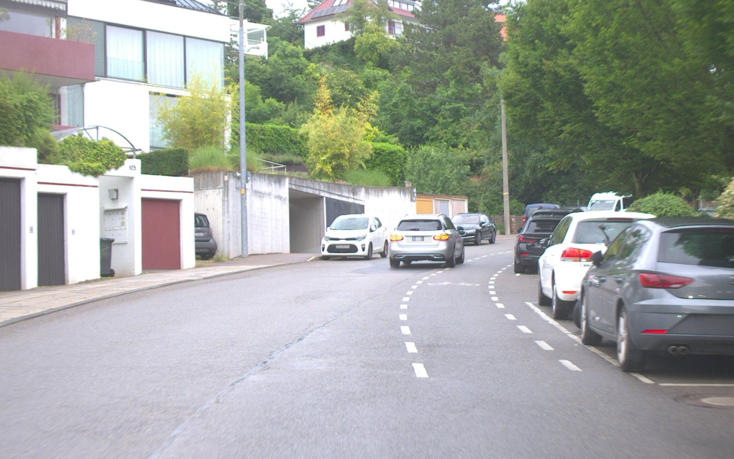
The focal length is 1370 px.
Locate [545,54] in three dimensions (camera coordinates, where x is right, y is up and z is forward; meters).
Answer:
(4.55, 4.44, 34.89)

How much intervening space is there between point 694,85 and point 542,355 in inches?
326

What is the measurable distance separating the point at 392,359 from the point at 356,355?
1.50 feet

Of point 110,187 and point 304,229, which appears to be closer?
point 110,187

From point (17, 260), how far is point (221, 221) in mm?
17117

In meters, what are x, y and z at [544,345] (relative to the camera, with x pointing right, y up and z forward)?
(1.97, -1.29, 15.24)

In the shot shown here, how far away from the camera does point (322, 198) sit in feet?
182

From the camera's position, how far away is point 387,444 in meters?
8.88

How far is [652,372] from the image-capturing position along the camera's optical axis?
12.3 m

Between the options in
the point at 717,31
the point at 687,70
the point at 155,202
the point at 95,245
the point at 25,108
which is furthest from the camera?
the point at 155,202

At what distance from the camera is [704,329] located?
11.9m

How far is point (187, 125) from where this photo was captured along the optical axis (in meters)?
48.2

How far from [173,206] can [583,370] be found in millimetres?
27602

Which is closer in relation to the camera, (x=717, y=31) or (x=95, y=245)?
(x=717, y=31)

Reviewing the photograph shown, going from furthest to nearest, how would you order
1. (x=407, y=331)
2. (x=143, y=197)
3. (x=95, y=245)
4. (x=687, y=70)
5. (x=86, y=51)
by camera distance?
(x=86, y=51) → (x=143, y=197) → (x=95, y=245) → (x=687, y=70) → (x=407, y=331)

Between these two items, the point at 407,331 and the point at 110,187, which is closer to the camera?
the point at 407,331

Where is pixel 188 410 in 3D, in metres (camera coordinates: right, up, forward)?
(-1.35, -1.36, 10.31)

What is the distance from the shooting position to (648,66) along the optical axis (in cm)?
2105

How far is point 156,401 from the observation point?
10716mm

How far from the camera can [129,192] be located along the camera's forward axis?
3504 cm

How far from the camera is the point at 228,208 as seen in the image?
44158 mm

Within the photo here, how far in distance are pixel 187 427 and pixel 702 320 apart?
15.8 ft

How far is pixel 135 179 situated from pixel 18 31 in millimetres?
8514
